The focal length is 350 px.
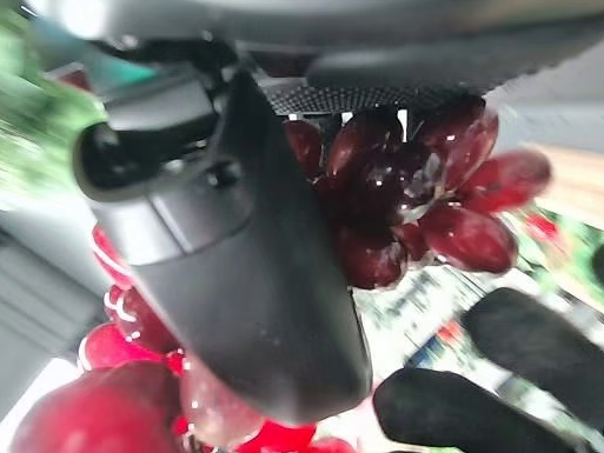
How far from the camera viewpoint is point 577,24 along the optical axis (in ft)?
0.15

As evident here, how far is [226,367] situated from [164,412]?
0.096 feet

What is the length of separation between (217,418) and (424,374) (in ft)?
0.18

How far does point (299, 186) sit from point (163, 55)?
2.9cm

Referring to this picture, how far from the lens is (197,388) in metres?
0.08

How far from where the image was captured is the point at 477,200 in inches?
3.97

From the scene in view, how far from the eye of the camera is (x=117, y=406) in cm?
8.5

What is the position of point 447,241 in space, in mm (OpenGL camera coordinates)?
(41, -4, -98)

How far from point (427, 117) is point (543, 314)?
2.29 inches

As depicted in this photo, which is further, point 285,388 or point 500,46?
point 285,388

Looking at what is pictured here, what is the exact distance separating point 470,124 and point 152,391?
0.10m

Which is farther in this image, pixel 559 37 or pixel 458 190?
pixel 458 190

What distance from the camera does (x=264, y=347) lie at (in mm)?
70

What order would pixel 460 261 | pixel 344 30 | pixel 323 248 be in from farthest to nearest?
pixel 460 261
pixel 323 248
pixel 344 30

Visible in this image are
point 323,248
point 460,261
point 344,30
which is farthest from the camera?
point 460,261

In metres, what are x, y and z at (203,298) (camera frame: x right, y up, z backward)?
(-0.017, -0.012, -0.062)

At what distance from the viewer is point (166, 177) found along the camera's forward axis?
0.05 metres

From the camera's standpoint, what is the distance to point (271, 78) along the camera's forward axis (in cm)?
6.4

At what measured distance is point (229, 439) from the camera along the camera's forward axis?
0.08m

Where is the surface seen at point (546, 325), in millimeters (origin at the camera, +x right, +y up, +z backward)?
(60, -24, -83)

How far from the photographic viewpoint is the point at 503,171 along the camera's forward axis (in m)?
0.10

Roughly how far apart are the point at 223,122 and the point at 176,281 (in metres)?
0.03
